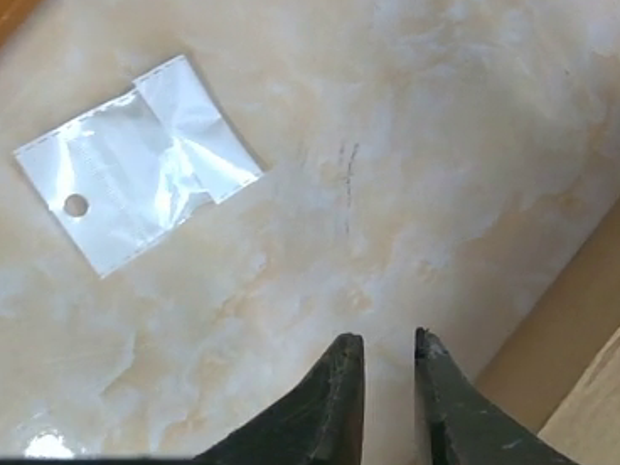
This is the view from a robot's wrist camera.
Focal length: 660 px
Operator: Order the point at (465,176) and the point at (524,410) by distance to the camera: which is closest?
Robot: the point at (524,410)
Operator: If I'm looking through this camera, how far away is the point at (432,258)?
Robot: 25.2 cm
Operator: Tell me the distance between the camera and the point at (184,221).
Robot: 24.6 cm
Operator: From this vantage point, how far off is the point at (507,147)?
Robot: 25.3 cm
